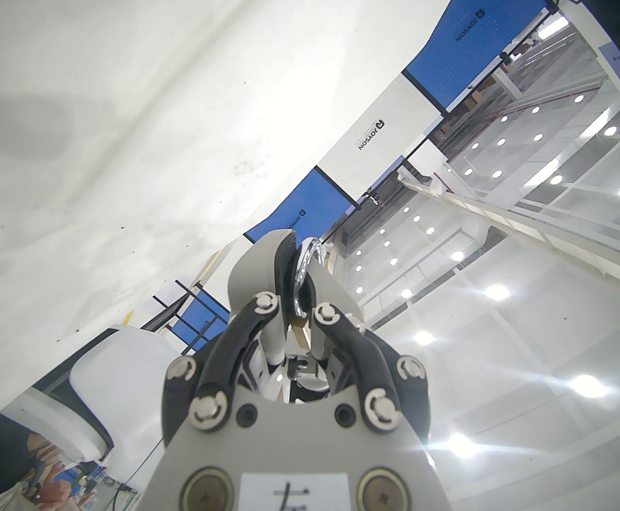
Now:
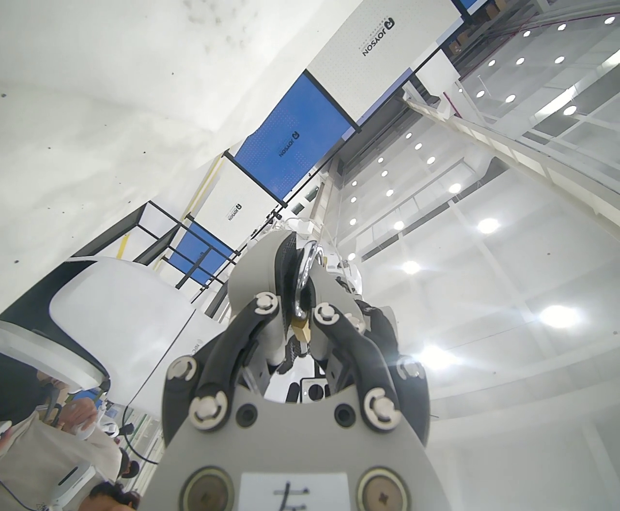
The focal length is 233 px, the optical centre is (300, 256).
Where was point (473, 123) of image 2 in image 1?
[465, 197]
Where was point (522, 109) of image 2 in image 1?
[510, 182]
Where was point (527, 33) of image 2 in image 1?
[504, 118]
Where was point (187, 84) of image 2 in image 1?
[225, 205]
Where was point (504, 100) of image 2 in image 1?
[492, 176]
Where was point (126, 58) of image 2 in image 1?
[194, 201]
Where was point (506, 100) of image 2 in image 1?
[493, 175]
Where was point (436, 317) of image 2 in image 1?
[458, 394]
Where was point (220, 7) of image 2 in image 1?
[253, 164]
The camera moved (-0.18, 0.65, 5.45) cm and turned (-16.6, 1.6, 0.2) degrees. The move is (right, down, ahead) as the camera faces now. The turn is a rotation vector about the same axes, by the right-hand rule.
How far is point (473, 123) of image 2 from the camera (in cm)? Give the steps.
Match in image 1: (465, 197)
Lens distortion: too large to triangulate
Depth ≈ 878.8 cm
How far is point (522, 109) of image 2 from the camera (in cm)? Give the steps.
Match in image 1: (510, 182)
Lens distortion: too large to triangulate
Depth ≈ 772.8 cm
